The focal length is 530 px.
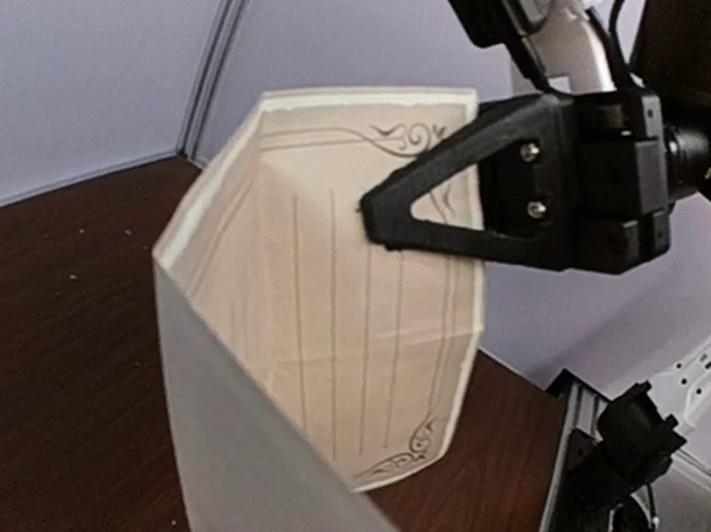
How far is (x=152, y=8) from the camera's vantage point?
63.6cm

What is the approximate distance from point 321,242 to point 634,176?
11.1cm

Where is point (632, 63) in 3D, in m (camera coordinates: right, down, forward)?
(0.132, -0.101, 0.223)

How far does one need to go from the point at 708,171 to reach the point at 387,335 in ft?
0.632

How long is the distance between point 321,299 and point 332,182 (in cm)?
3.9

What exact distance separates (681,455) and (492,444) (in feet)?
1.167

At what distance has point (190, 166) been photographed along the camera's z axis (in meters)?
0.807

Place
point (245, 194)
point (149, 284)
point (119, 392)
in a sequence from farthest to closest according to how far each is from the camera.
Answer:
1. point (149, 284)
2. point (119, 392)
3. point (245, 194)

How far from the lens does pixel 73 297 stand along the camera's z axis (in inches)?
19.36

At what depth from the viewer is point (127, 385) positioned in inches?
17.09

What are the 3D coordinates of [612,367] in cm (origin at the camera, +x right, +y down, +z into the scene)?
(36.6, 14.2, 68.9)

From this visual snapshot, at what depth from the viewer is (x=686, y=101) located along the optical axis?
208 mm

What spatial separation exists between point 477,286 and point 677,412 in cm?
36.8

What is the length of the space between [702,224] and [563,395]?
1.021ft

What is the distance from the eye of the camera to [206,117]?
2.779 feet

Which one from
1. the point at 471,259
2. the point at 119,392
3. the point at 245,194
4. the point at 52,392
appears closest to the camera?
the point at 245,194

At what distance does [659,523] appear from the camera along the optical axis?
518 millimetres

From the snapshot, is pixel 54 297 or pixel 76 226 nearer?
pixel 54 297

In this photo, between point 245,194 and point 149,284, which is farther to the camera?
point 149,284

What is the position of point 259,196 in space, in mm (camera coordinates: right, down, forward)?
(-28, -20, 152)

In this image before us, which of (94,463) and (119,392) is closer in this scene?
(94,463)

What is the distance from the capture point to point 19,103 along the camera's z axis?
0.535 metres

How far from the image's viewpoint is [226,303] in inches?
5.41
